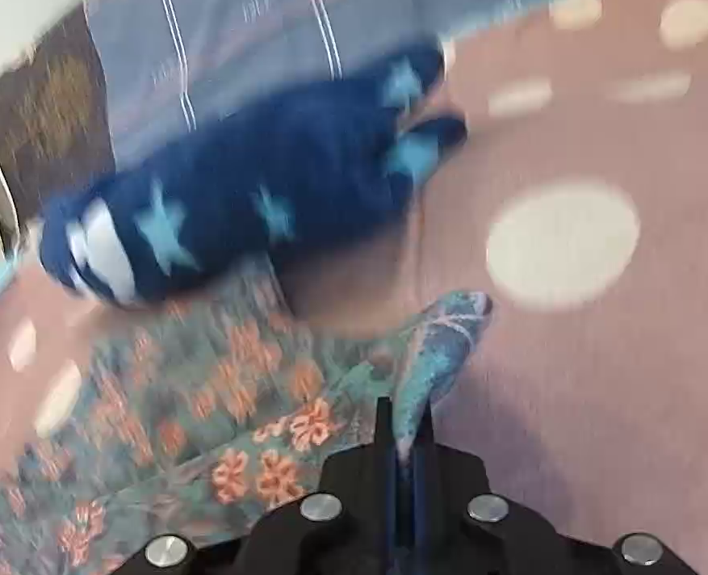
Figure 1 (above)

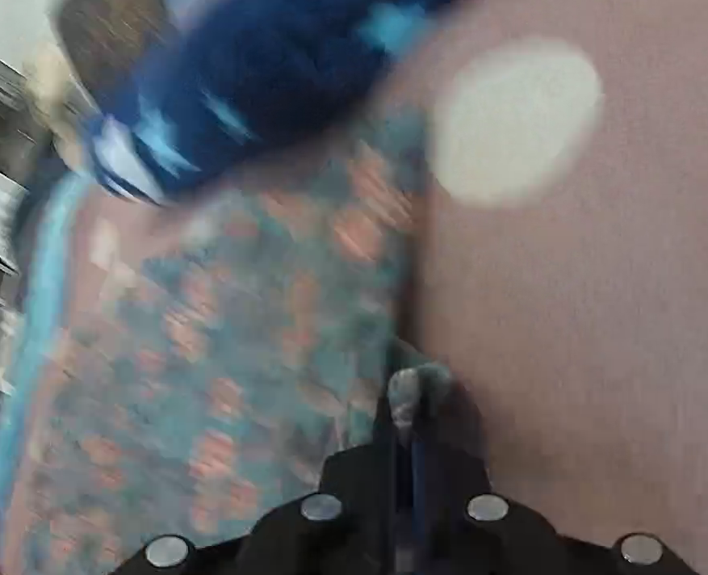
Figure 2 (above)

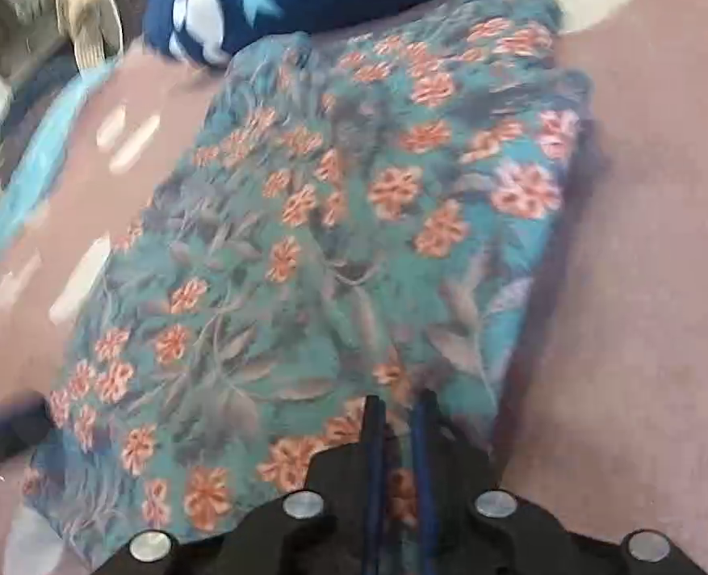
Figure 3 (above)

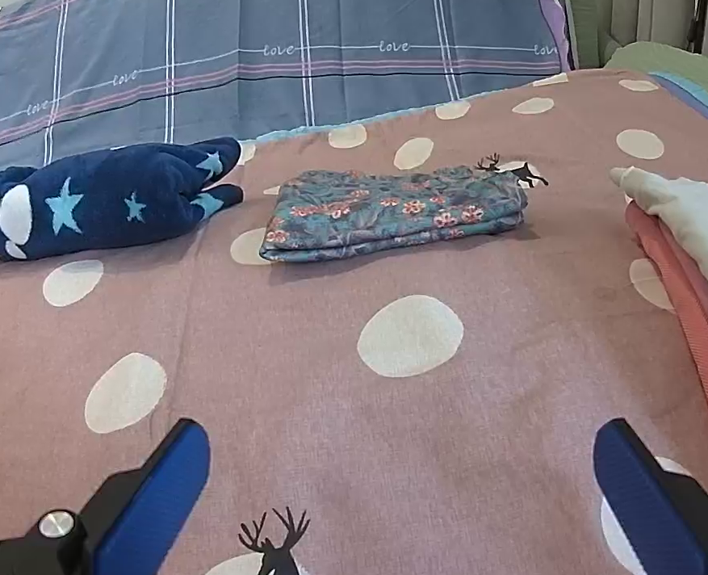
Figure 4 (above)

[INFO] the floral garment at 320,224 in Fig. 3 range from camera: 6.6 inches
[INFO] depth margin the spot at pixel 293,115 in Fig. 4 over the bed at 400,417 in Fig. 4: 28.0 inches
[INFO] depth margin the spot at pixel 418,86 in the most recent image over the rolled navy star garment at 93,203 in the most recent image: 22.5 inches
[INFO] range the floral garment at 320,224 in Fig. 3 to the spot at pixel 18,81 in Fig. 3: 142.9 inches
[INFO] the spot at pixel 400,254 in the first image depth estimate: 9.8 inches
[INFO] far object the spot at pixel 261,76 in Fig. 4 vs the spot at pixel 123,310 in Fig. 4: the spot at pixel 261,76 in Fig. 4
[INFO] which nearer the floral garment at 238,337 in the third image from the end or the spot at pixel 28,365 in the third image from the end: the floral garment at 238,337 in the third image from the end
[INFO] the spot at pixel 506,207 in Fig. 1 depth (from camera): 9.1 inches
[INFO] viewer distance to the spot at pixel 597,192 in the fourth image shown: 19.3 inches
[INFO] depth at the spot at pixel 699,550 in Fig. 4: 2.2 inches
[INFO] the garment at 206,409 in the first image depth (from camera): 10.0 inches
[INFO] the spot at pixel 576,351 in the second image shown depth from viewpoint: 4.4 inches
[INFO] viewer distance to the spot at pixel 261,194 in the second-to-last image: 8.3 inches
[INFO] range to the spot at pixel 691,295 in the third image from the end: 3.7 inches
